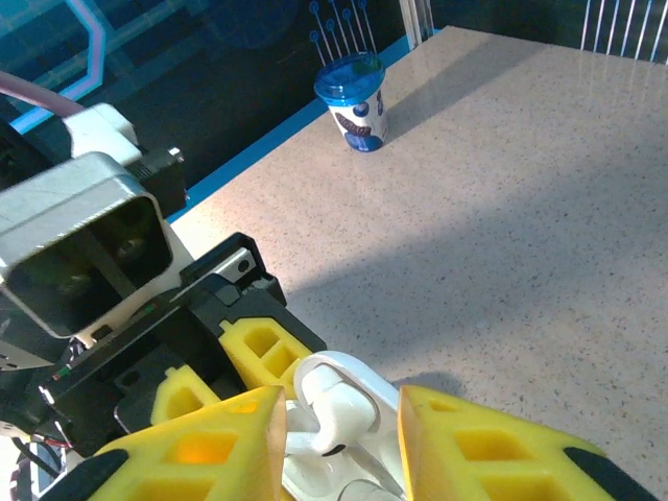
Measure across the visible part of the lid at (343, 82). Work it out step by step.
True size: about 9.2 cm
Edge pixels: (319, 95), (382, 64)
Size in the image = sqrt((382 - 319)^2 + (95 - 64)^2) = 70 px
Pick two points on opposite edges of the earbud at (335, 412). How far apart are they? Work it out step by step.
True size: about 2.2 cm
Edge pixels: (324, 455), (344, 381)
Size in the image = sqrt((344 - 324)^2 + (455 - 381)^2) = 77 px
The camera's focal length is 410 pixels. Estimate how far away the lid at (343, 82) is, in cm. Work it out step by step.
Distance = focal length * true size / size in the image = 410 * 9.2 / 70 = 53.9 cm
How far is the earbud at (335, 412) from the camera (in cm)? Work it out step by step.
Distance = focal length * true size / size in the image = 410 * 2.2 / 77 = 11.7 cm
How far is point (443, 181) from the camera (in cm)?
50.6
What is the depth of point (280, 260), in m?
0.52
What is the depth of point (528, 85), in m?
0.57
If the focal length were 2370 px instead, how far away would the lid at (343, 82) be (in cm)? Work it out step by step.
Distance = focal length * true size / size in the image = 2370 * 9.2 / 70 = 311.5 cm
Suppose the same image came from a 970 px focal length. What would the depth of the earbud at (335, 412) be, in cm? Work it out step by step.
Distance = focal length * true size / size in the image = 970 * 2.2 / 77 = 27.7 cm
